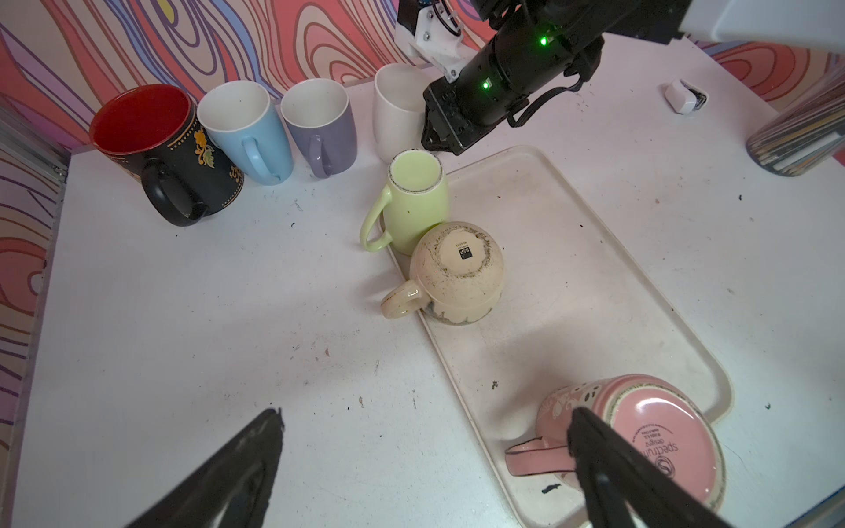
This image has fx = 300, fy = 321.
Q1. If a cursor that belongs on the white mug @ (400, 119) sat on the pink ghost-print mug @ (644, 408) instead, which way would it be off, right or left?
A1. right

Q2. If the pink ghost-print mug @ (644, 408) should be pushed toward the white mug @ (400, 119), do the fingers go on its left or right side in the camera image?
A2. right

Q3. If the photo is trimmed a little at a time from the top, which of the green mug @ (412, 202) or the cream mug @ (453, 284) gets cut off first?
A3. the green mug

